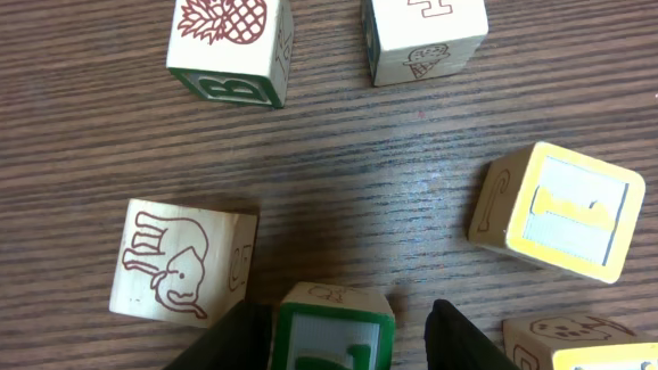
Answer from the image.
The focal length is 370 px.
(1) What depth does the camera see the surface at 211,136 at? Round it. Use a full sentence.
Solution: The distance between the lens and the surface at 211,136 is 5 in.
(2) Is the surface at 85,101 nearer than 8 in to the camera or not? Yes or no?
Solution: Yes
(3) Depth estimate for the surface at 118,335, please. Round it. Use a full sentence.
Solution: The camera sees the surface at 118,335 at a depth of 5 in.
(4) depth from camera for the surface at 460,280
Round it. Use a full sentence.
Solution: Relative to the camera, the surface at 460,280 sits at a depth of 5 in.
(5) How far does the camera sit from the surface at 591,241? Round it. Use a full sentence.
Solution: From where the picture was taken, the surface at 591,241 is about 4 in away.
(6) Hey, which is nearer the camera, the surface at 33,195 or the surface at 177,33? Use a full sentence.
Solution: In the depth comparison of the surface at 33,195 and the surface at 177,33, the closer one is the surface at 177,33.
